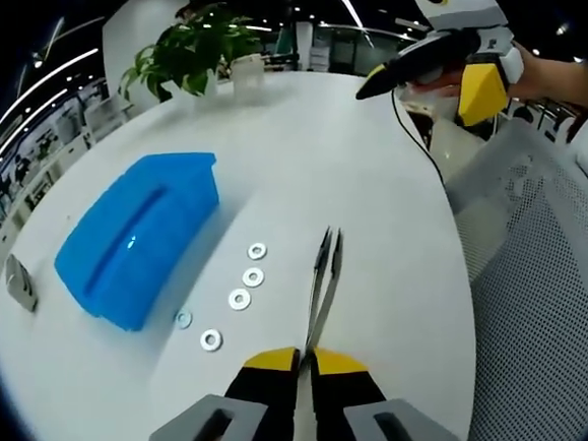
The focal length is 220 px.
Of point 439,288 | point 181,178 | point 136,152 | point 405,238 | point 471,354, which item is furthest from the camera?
point 136,152

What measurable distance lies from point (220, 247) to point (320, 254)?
8.3 cm

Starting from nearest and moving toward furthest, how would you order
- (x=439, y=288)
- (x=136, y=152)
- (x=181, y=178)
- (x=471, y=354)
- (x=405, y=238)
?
(x=471, y=354)
(x=439, y=288)
(x=405, y=238)
(x=181, y=178)
(x=136, y=152)

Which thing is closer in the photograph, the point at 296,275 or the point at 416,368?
the point at 416,368

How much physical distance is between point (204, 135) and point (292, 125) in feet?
0.551

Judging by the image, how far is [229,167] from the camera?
0.268 m

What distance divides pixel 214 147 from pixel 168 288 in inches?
9.54

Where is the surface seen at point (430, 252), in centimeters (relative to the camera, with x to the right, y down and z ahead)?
(12.3, 2.6, 16.5)

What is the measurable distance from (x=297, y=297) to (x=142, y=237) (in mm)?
115

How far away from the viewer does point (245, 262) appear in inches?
6.40

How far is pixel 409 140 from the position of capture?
34.9 centimetres

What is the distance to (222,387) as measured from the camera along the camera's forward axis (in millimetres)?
96

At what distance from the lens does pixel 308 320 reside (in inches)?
5.07

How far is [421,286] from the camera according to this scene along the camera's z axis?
0.464 ft

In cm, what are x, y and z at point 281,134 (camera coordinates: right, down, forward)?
(-2.2, -14.4, 34.0)

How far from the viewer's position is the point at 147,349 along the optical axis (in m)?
0.108

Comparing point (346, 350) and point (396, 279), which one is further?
point (396, 279)

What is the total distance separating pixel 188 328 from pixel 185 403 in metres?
0.054

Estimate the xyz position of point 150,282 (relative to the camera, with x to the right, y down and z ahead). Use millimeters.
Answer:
(-109, 43, 130)

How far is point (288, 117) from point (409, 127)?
0.271m

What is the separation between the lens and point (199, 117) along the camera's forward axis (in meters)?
0.473

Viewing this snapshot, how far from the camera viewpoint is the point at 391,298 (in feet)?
0.448

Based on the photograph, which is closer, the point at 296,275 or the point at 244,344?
the point at 244,344
